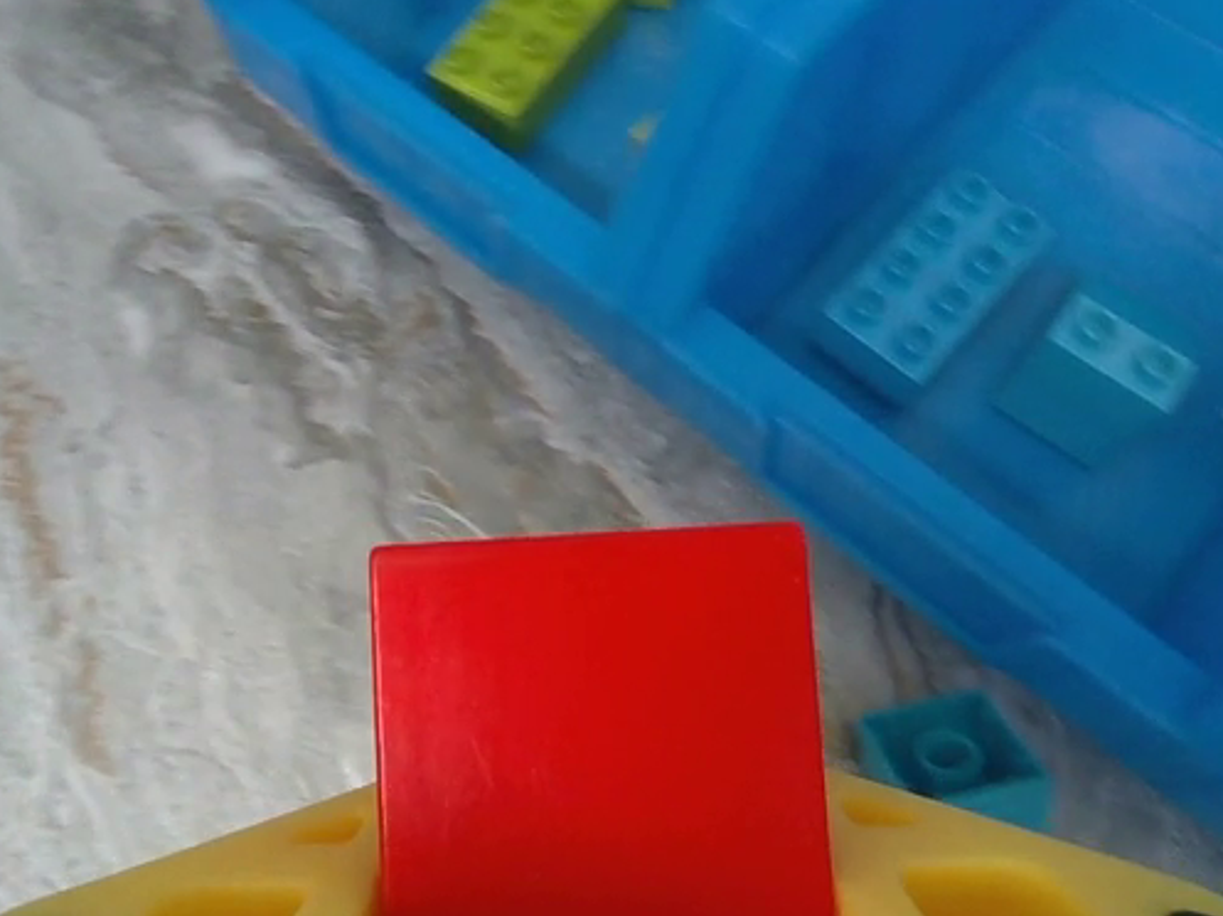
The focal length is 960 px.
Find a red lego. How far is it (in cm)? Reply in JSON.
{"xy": [606, 872], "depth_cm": 6.7}
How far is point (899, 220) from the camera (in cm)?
28.7
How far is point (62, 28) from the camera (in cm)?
32.5
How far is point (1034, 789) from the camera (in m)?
0.202
